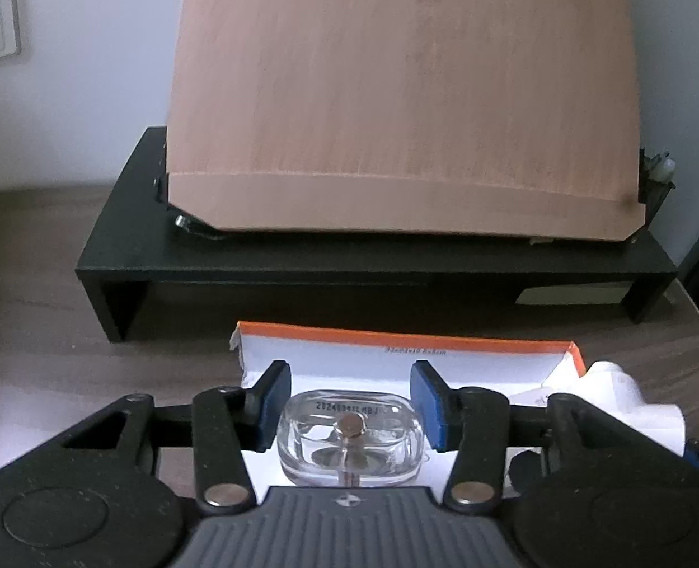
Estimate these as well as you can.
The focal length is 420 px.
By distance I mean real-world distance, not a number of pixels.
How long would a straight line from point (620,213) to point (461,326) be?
Measured point to point, point (620,213) and point (461,326) are 174mm apart.

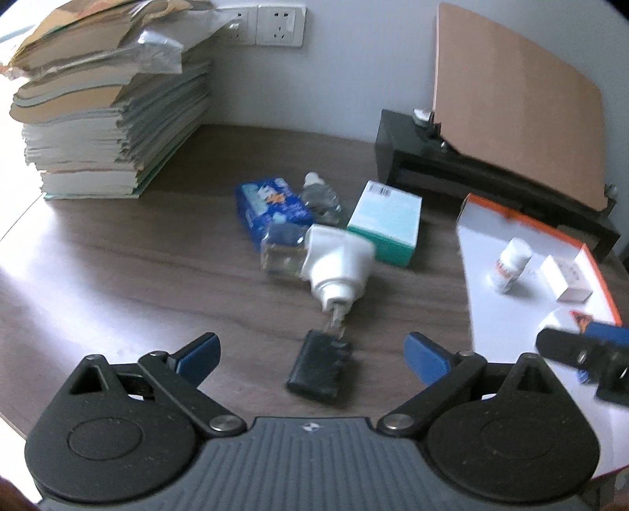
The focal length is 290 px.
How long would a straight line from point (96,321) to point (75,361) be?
Measured point to point, point (96,321) and point (75,361) are 44mm apart.

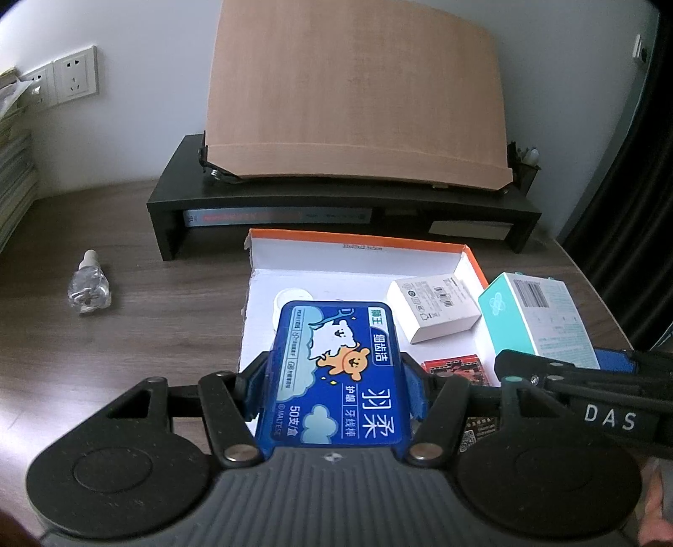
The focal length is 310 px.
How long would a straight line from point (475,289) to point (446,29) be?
Measured point to point, point (475,289) and point (446,29) are 369mm apart.

